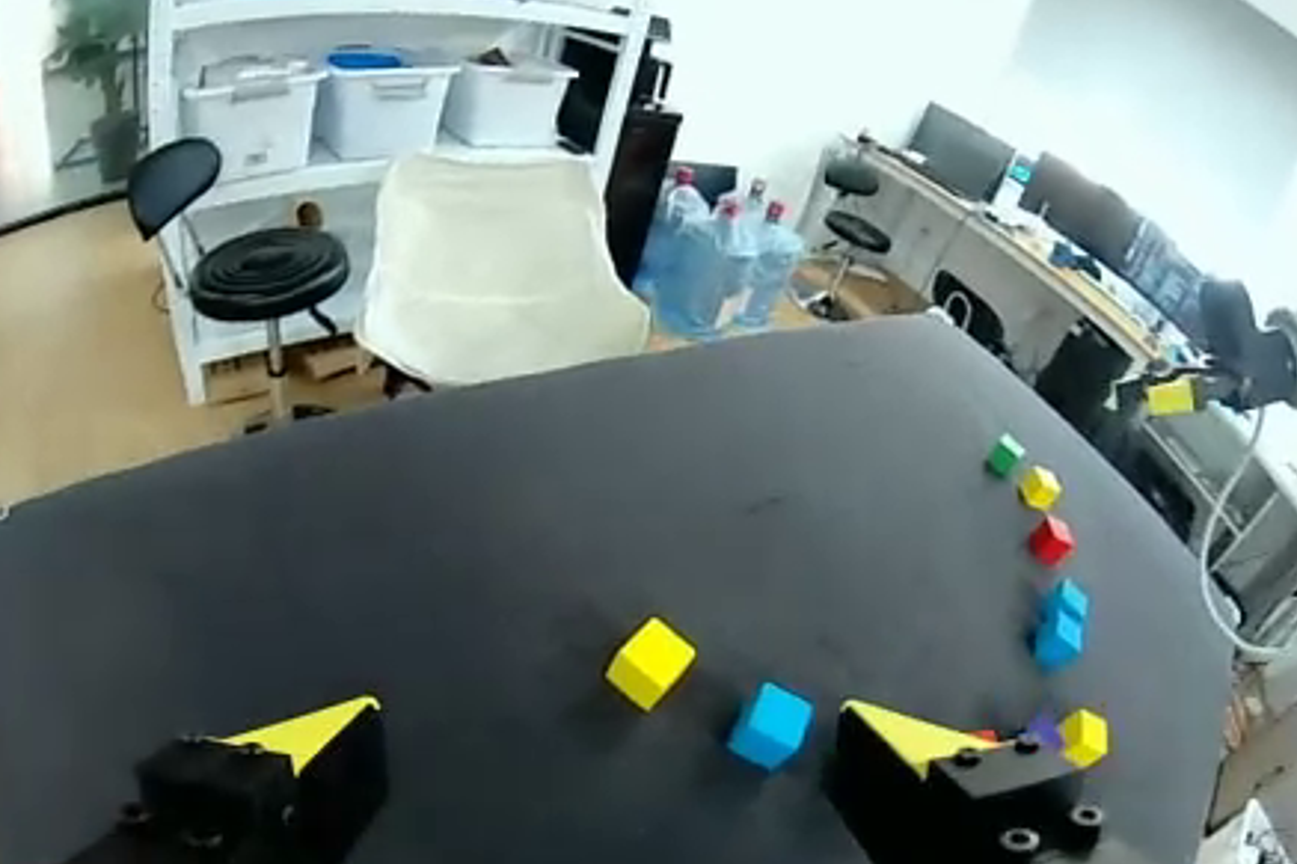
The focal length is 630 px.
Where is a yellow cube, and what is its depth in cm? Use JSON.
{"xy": [654, 660], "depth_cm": 30.2}
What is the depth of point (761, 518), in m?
0.438
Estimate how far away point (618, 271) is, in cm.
214.5
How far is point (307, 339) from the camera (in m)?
1.560
